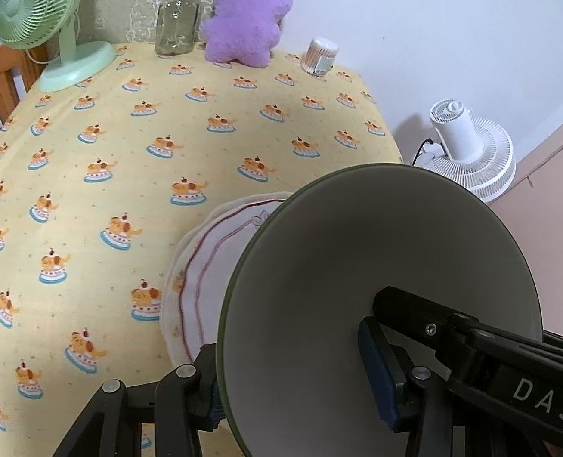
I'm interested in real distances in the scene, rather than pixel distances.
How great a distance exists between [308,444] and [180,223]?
8.61 inches

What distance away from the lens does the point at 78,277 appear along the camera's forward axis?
0.621 feet

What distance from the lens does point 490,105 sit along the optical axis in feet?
1.930

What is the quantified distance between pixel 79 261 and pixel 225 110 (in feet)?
0.866

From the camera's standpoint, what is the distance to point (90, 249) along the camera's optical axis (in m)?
0.205

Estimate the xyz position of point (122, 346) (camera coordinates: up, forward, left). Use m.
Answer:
(-0.094, 0.176, 0.136)

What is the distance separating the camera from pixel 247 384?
0.213ft

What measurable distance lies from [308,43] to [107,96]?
0.415 meters

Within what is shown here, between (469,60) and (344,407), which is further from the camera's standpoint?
(469,60)

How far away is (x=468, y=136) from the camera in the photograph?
484 mm

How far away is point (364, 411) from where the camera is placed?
0.096 meters

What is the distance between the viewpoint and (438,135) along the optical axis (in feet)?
1.755

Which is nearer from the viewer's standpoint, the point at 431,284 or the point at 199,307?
the point at 431,284

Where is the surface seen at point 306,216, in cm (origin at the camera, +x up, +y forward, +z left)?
(0.4, 8.7, -0.8)

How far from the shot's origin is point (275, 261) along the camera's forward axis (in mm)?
82

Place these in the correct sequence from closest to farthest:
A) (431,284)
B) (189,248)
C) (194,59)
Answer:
(431,284)
(189,248)
(194,59)

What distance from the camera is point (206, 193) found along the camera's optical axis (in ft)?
0.878

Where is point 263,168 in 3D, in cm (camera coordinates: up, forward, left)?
(7.0, 30.4, 2.2)

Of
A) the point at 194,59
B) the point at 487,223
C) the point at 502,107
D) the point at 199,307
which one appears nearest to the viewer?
the point at 487,223

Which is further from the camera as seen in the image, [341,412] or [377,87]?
[377,87]

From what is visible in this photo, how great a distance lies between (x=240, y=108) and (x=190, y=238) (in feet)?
0.764

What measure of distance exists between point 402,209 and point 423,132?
799 millimetres

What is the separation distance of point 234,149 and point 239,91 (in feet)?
0.439
